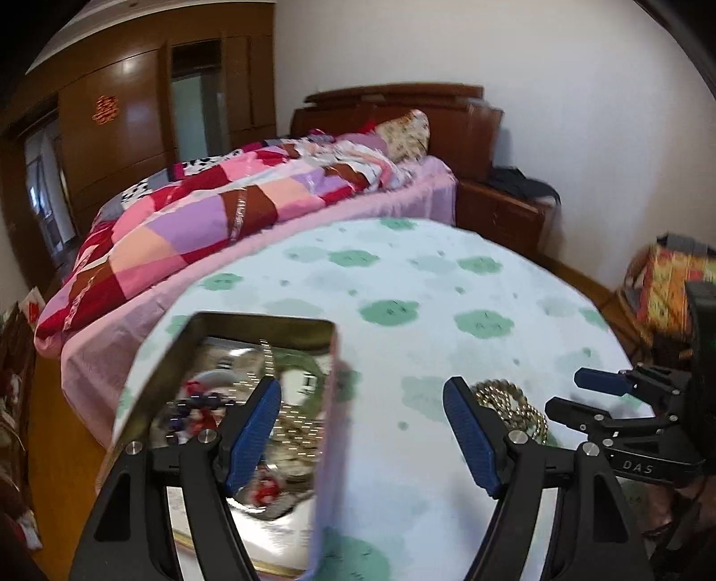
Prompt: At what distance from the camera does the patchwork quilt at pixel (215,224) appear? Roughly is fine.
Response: 28 inches

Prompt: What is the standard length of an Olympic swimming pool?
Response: 50 metres

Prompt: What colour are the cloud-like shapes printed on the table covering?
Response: The cloud-like shapes are green.

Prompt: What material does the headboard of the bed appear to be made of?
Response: The headboard appears to be made of wood.

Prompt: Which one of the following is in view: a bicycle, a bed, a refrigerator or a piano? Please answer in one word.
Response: Bed

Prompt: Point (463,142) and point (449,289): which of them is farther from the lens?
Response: point (463,142)

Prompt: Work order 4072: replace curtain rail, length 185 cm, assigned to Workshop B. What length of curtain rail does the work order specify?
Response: The work order specifies a curtain rail length of 185 cm.

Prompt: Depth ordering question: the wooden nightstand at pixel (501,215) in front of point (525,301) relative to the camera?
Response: no

